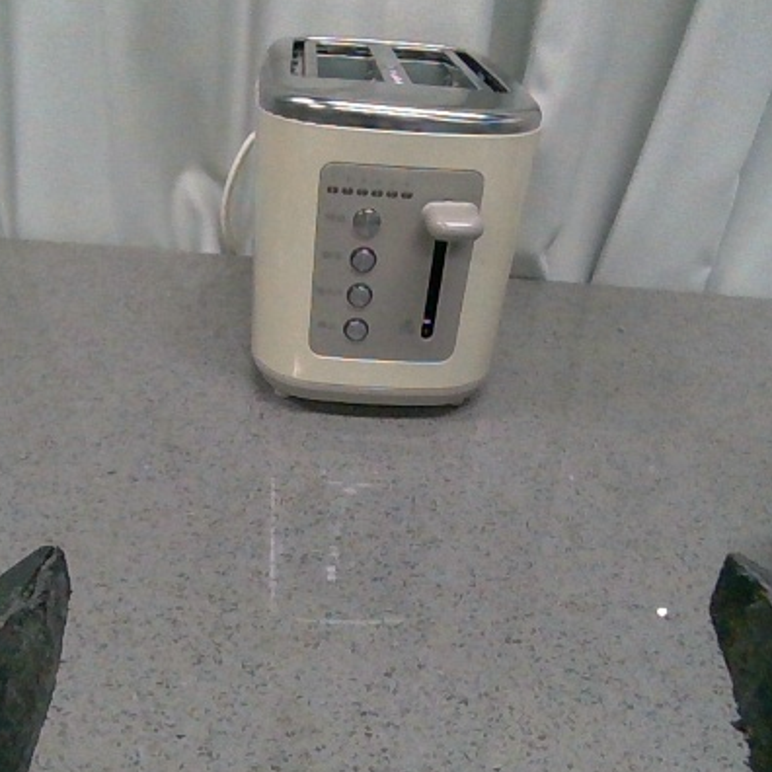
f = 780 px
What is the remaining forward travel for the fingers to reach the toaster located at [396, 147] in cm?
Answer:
The forward offset of the toaster from the gripper's fingertips along the gripper's axis is 33.2cm.
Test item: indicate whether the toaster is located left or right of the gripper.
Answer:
Relative to my fingers, the toaster is on my right.
